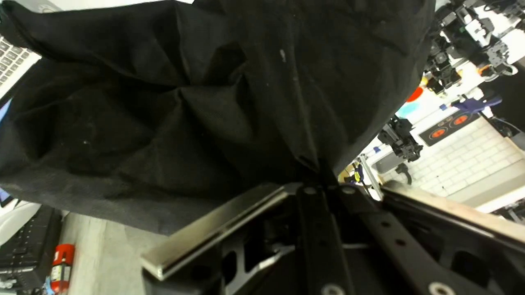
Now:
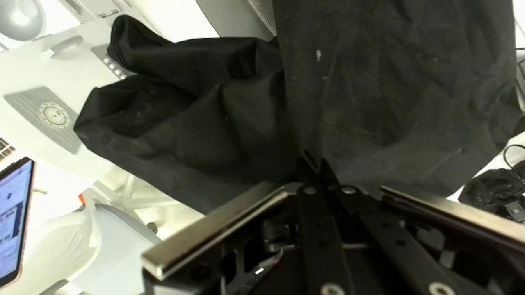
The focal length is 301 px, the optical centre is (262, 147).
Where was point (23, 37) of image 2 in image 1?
out of view
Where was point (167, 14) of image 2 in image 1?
out of view
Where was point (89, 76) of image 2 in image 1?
out of view
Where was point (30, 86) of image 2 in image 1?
out of view
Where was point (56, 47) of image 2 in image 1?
out of view
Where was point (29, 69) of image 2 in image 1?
out of view
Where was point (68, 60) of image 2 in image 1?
out of view
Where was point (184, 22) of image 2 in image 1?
out of view
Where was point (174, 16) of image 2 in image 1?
out of view
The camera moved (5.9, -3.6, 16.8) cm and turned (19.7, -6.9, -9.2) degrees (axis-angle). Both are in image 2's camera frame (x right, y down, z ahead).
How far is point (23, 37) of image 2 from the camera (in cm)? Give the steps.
Match in image 1: out of view, so can't triangulate
Depth by eye ≈ 77.7 cm
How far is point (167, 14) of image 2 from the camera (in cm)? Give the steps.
Match in image 1: out of view, so can't triangulate
Depth by eye ≈ 113.7 cm
